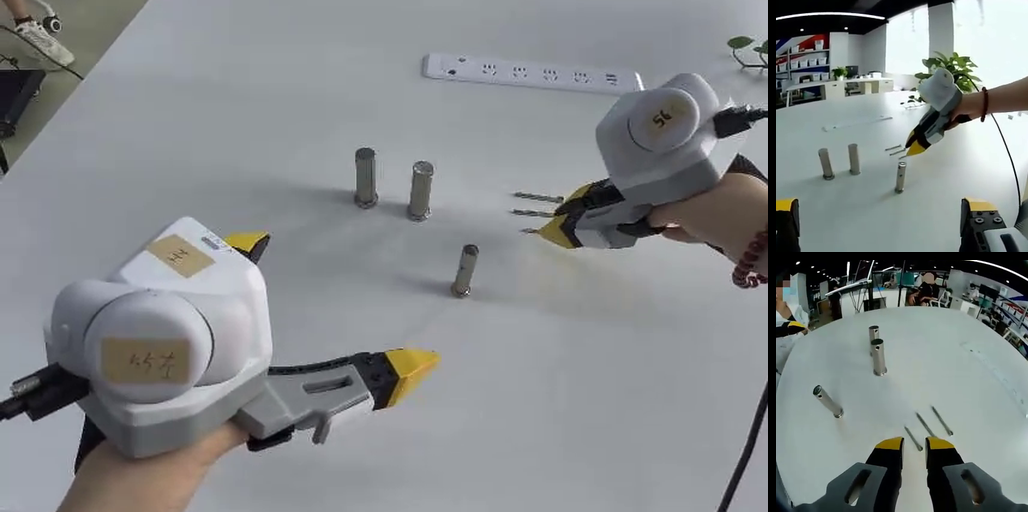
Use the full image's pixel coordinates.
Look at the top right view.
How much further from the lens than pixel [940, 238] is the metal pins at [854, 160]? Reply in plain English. The difference in camera distance, the metal pins at [854, 160] minus pixel [940, 238], is 10.6 cm.
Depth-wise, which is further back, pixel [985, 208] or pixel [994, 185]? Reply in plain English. Given pixel [985, 208] and pixel [994, 185], the farther one from the lens is pixel [994, 185].
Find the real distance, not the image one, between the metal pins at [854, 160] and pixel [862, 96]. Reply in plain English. The distance of the metal pins at [854, 160] from pixel [862, 96] is about 88.3 cm.
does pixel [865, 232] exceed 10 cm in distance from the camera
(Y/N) Y.
